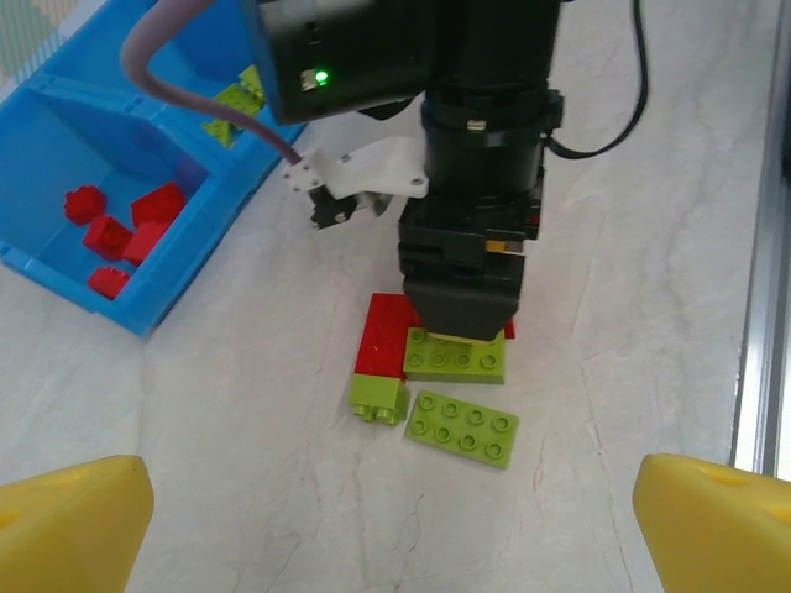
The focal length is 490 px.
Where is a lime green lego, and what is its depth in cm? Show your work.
Pixel: (478, 433)
Opposite edges: (413, 411), (513, 444)
Size in the image = sqrt((513 - 413)^2 + (444 - 411)^2) = 105 px
True size ≈ 6.4 cm
Distance from the camera = focal length * true size / size in the image = 490 * 6.4 / 105 = 29.9 cm
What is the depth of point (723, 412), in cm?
27.0
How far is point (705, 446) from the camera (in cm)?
26.5
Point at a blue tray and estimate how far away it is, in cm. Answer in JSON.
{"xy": [78, 129], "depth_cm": 48.1}
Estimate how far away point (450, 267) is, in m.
0.239
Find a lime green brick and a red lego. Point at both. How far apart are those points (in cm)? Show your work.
Lime green brick: pixel (377, 398), depth ≈ 29.8 cm
Red lego: pixel (87, 203), depth ≈ 49.5 cm
Difference across the image ≈ 34.3 cm
Depth difference = 49.5 - 29.8 = 19.7 cm
Total distance = sqrt(difference across the image^2 + depth difference^2) = sqrt(34.3^2 + 19.7^2) = 39.6 cm
